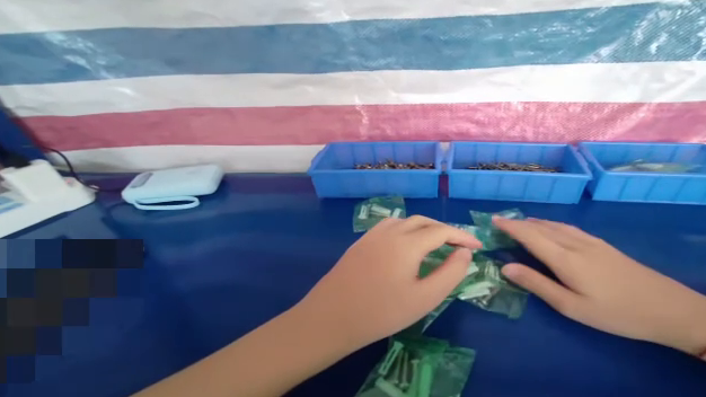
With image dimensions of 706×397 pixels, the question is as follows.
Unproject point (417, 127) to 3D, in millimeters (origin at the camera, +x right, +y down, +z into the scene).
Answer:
(89, -127, 462)

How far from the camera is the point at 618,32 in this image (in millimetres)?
323

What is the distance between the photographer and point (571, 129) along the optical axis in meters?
0.399

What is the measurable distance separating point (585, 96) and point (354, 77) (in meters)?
0.281

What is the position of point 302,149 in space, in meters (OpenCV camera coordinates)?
(-0.070, -0.095, 0.525)

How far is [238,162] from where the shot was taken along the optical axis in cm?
55.6

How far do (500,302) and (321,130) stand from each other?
36.3 centimetres

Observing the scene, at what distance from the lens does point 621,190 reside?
337mm

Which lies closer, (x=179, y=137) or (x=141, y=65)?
(x=141, y=65)

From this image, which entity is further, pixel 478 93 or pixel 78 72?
pixel 78 72

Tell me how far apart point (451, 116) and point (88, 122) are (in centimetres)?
50.1

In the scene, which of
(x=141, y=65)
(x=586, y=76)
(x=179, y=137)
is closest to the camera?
(x=586, y=76)

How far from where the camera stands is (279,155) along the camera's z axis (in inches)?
21.12

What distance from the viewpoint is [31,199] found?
443mm

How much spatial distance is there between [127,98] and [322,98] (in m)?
0.263

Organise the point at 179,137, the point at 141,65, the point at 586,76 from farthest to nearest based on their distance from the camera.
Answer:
the point at 179,137 → the point at 141,65 → the point at 586,76

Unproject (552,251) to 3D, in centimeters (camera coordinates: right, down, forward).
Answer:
(15.1, 5.3, 25.3)

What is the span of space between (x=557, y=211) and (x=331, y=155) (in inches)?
11.38

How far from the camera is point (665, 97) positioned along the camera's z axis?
1.120ft

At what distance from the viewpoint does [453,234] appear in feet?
0.795

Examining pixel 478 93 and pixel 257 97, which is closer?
pixel 478 93

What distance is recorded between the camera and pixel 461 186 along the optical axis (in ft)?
1.220

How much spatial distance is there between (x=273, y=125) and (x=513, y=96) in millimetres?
323
